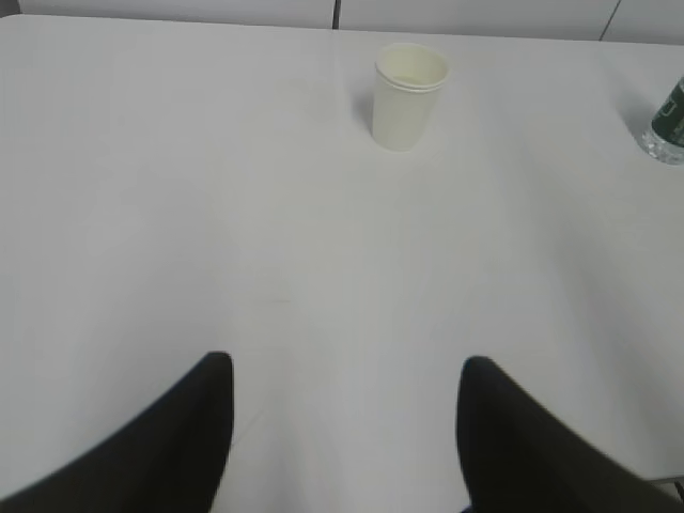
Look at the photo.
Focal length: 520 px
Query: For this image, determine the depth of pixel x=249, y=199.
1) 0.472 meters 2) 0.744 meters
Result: 1) 0.472 meters
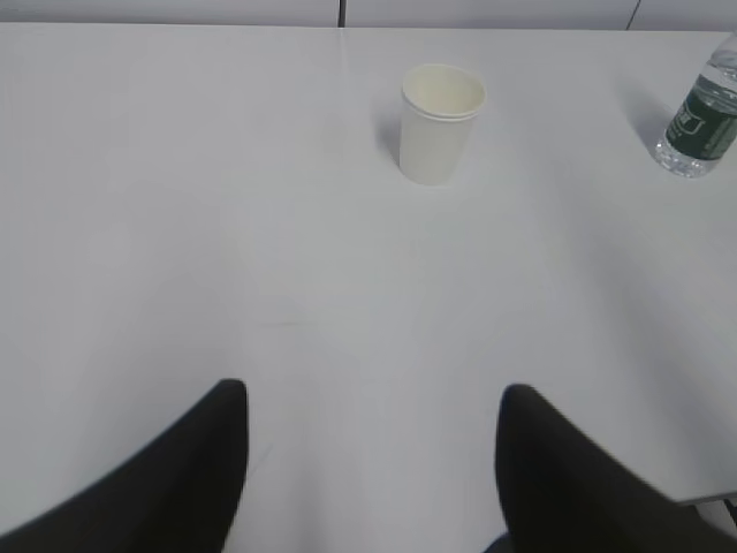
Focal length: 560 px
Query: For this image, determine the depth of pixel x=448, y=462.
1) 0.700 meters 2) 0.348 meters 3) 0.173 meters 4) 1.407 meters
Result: 2) 0.348 meters
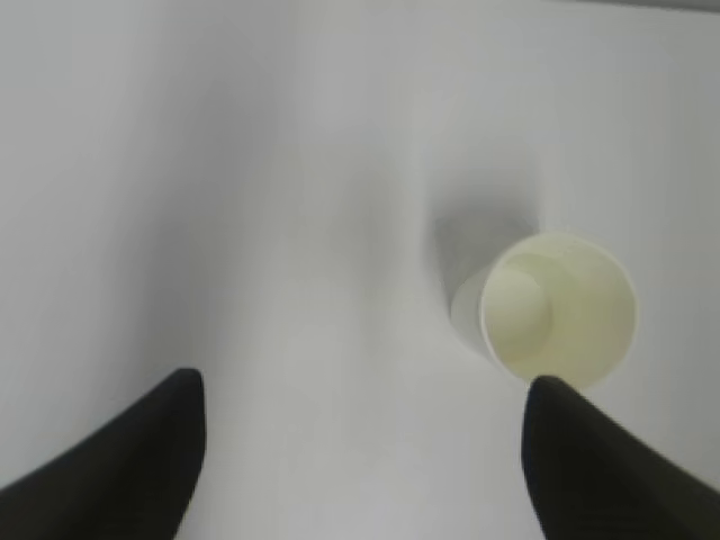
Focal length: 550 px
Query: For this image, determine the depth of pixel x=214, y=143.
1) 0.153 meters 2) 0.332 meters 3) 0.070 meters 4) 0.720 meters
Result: 2) 0.332 meters
